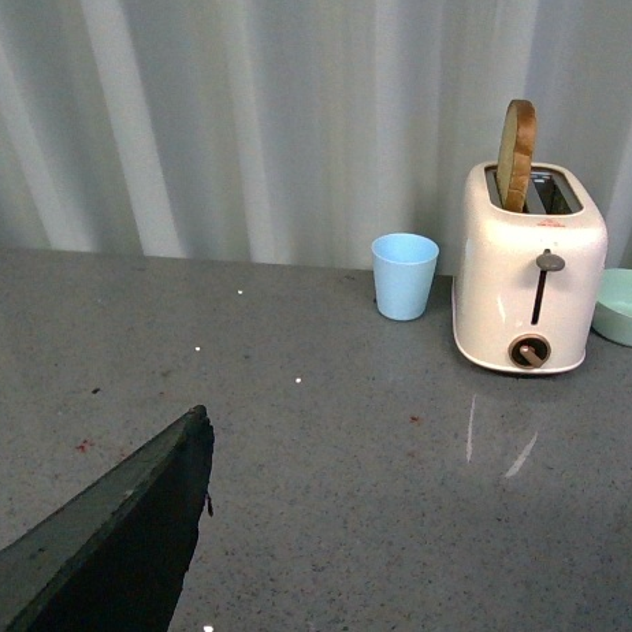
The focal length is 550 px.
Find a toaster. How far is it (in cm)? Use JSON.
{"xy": [531, 263], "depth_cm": 48.8}
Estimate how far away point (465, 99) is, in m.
0.652
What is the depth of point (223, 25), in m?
0.605
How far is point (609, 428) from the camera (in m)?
0.508
